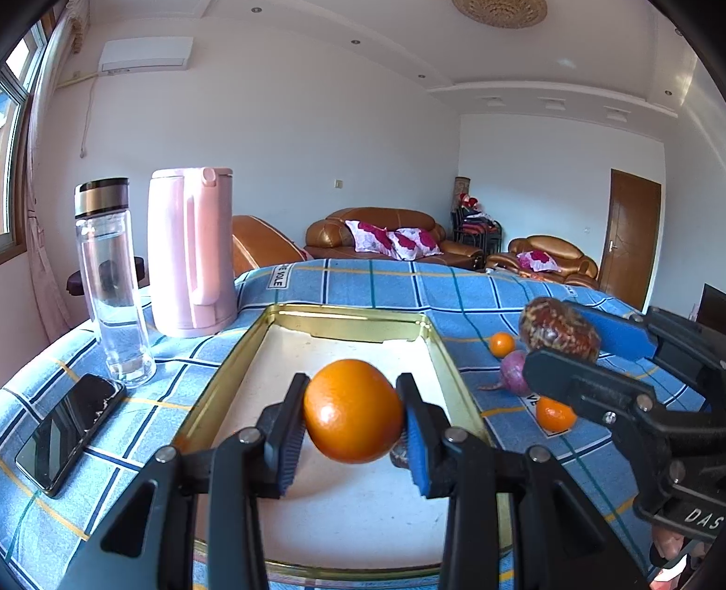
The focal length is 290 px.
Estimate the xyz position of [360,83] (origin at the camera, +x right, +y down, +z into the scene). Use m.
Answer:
(-0.006, -2.454, 2.641)

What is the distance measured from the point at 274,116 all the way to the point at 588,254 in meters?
4.286

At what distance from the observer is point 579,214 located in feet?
10.239

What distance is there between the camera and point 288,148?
2.386m

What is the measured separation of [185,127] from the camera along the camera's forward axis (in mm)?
1675

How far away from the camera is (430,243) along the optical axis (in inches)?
124.05

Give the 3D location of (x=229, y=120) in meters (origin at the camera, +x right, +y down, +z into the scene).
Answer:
(-1.116, -1.512, 1.910)

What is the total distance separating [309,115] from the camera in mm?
2408

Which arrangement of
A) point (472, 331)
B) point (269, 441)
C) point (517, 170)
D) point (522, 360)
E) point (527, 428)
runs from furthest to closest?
point (517, 170)
point (472, 331)
point (522, 360)
point (527, 428)
point (269, 441)

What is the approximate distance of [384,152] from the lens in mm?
3198

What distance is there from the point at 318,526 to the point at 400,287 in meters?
0.394

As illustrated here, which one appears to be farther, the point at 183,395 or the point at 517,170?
the point at 517,170

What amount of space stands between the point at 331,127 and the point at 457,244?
2.158m

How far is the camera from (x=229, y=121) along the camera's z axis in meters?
1.911

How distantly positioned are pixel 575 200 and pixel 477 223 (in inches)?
63.67

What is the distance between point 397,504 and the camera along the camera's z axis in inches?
5.72

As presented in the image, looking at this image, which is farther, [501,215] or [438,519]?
[501,215]
